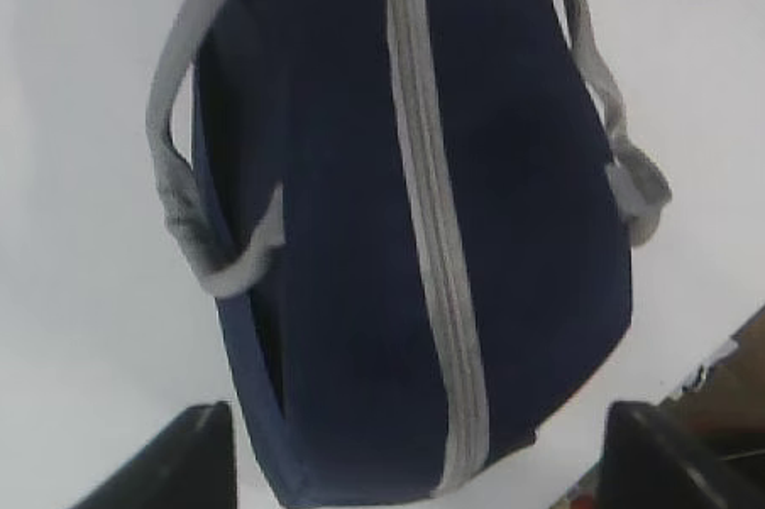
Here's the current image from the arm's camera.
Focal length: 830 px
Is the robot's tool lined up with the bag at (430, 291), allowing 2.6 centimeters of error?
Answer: no
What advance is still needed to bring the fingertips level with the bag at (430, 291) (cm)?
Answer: around 14.0 centimeters
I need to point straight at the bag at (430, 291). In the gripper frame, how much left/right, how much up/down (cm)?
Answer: 0.5 centimeters right and 3.6 centimeters down
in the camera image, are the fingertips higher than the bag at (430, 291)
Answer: no
